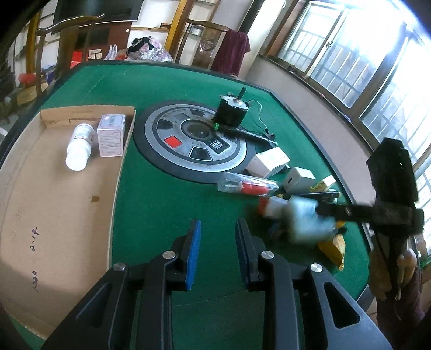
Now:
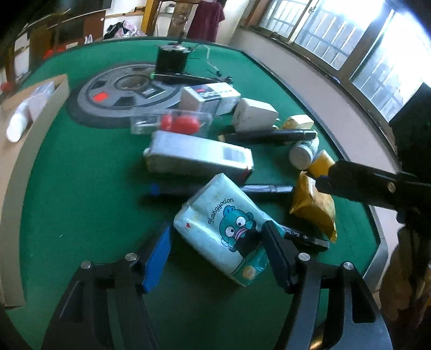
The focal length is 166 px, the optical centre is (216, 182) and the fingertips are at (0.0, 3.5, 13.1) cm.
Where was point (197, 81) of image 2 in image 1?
[252, 138]
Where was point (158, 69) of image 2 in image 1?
[218, 119]
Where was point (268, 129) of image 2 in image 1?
[306, 191]
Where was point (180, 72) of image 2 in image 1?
[238, 127]
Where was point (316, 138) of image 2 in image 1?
[338, 197]
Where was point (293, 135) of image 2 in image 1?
[324, 195]
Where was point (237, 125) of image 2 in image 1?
[287, 187]
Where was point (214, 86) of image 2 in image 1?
[274, 153]
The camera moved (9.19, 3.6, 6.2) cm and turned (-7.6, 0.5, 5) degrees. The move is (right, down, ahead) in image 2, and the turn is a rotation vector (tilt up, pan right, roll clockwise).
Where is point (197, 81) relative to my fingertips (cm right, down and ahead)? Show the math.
Match in image 1: (252, 138)
Lens distortion: too large to triangulate
Estimated depth: about 24.3 cm
Right of the camera: about -3.2 cm
Down from the camera: about -17.3 cm
Offset = (right, down, depth) - fingertips = (-3.2, -17.3, 24.3) - (0.0, 3.5, 13.1) = (-3.2, -20.8, 11.2) cm
Between the fingers? no
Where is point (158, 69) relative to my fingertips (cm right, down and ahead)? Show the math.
Match in image 1: (218, 119)
Lens distortion: too large to triangulate
Estimated depth: about 22.3 cm
Right of the camera: about -9.8 cm
Down from the camera: about -19.5 cm
Offset = (right, down, depth) - fingertips = (-9.8, -19.5, 22.3) - (0.0, 3.5, 13.1) = (-9.8, -23.0, 9.2) cm
Between the fingers? no
